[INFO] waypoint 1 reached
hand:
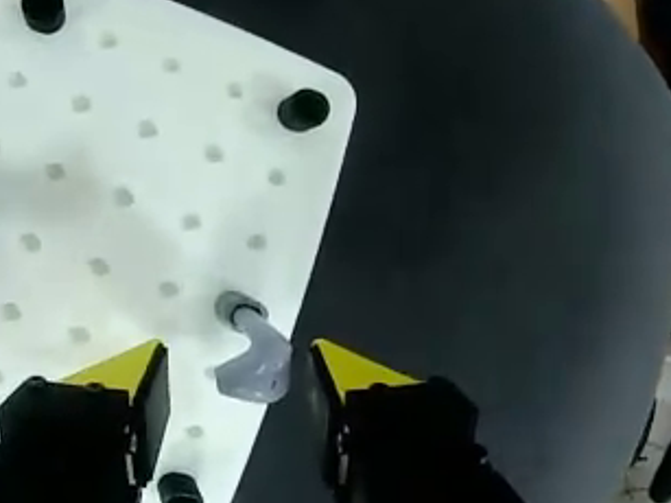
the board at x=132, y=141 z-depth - 11.4 cm.
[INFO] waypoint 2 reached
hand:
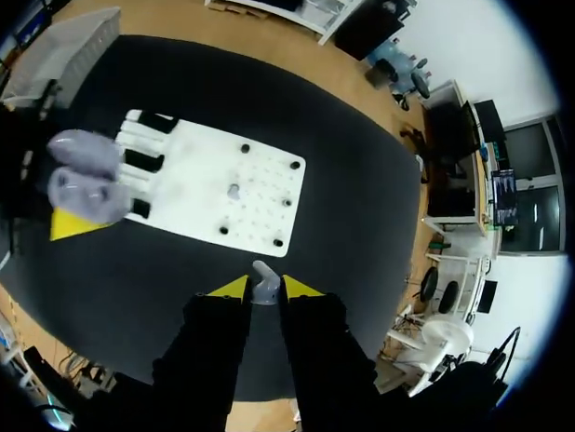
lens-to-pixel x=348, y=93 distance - 136.6 cm.
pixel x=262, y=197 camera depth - 28.3 cm.
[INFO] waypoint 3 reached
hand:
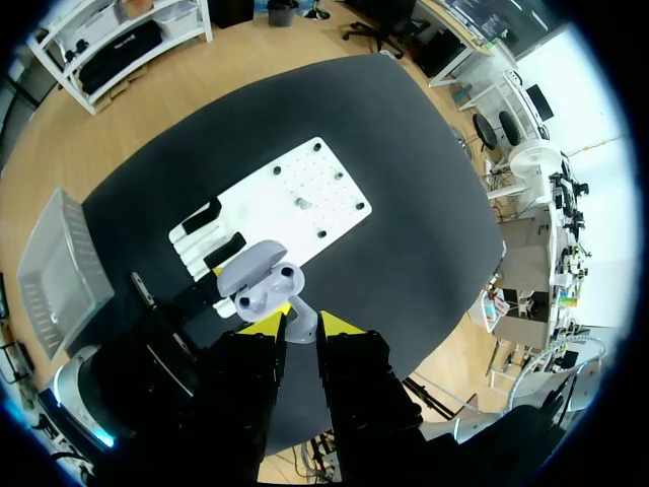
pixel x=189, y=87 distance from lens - 102.5 cm.
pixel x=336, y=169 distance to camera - 34.4 cm.
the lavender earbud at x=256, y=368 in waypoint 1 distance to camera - 10.2 cm.
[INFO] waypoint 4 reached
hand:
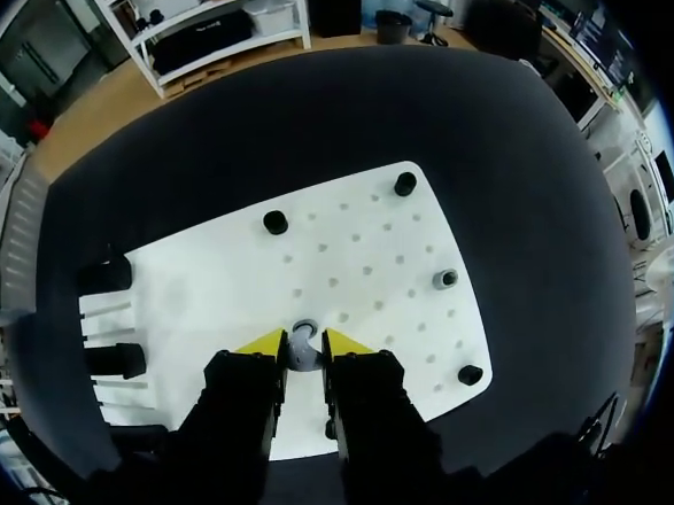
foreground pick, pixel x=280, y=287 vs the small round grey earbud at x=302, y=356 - The small round grey earbud at x=302, y=356.
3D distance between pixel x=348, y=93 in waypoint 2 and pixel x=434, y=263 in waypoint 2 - 212.8 cm.
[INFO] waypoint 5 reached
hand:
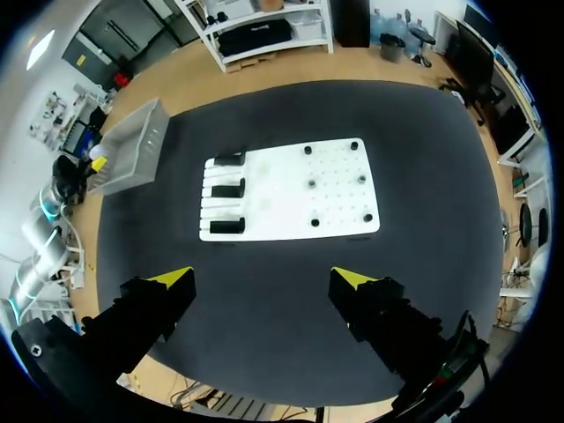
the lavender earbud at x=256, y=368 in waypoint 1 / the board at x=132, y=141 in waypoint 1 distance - 6.8 cm.
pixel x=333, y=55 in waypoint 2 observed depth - 134.6 cm.
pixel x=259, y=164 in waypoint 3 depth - 32.4 cm.
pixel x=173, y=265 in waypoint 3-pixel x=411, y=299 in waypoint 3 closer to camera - Pixel x=173, y=265 in waypoint 3.
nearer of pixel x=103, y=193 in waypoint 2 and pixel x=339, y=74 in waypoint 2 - Pixel x=103, y=193 in waypoint 2.
